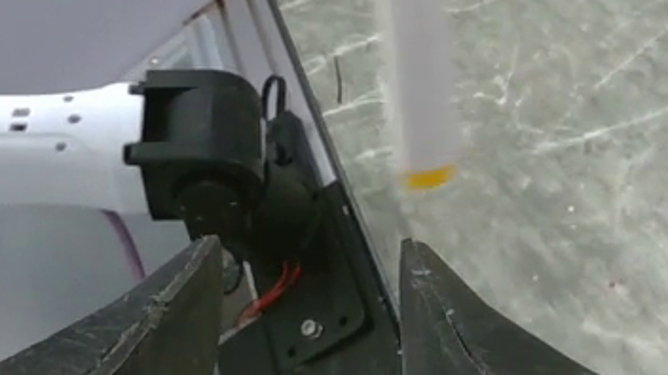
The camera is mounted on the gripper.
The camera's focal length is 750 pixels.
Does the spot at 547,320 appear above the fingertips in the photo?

no

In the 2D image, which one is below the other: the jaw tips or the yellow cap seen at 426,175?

the jaw tips

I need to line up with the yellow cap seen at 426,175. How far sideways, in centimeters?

right by 2.5

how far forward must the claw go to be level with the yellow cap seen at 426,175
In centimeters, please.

1.8

